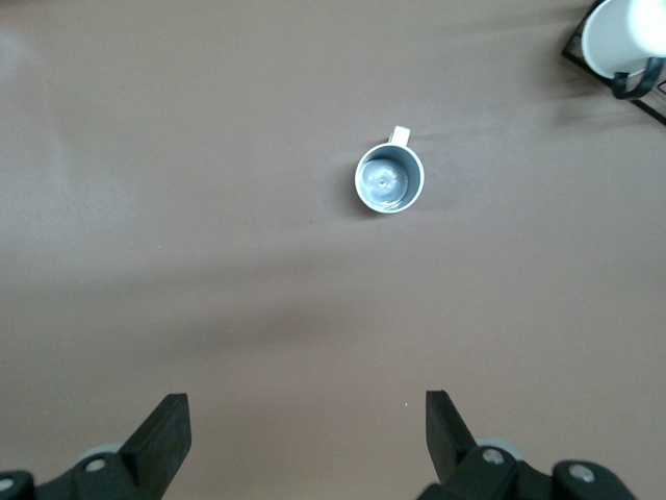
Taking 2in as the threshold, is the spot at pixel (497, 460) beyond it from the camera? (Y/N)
Y.

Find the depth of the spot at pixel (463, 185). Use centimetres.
Roughly 57.6cm.

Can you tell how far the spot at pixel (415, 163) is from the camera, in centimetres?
Roughly 51.5cm.

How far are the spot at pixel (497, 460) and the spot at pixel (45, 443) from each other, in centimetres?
Roughly 78.3cm.

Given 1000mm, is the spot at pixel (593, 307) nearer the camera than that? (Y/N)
Y.

